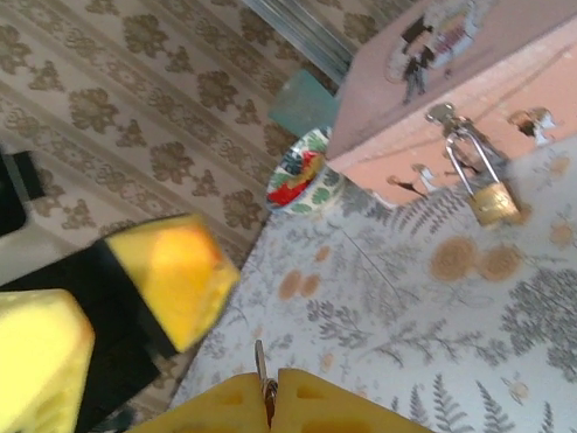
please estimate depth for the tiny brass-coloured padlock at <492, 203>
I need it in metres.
0.335 m.
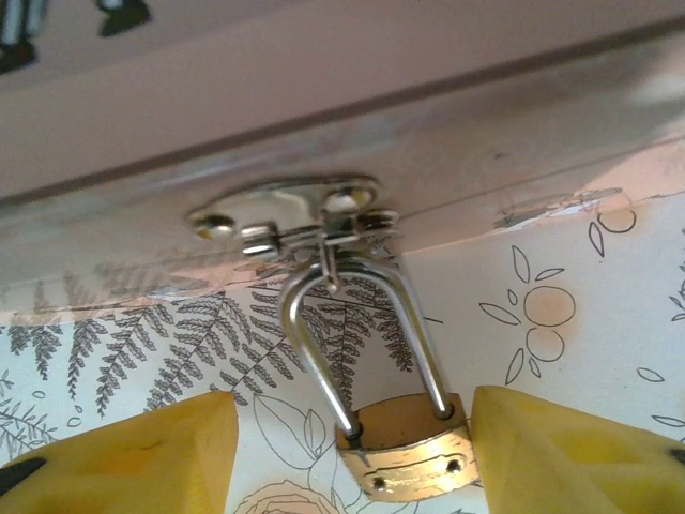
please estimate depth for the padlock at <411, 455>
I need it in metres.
0.091 m.
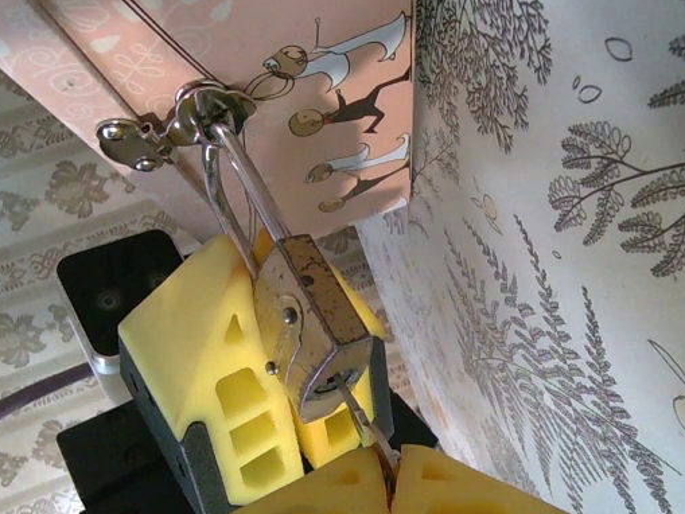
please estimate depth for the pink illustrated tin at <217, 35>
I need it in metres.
0.112 m.
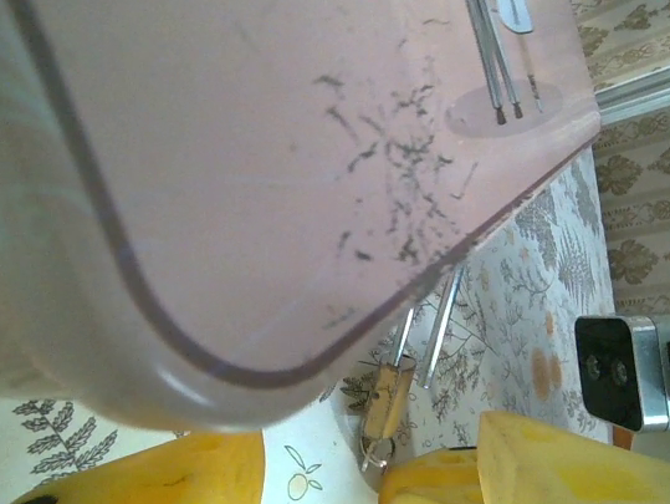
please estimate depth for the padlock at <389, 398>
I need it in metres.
0.179 m.
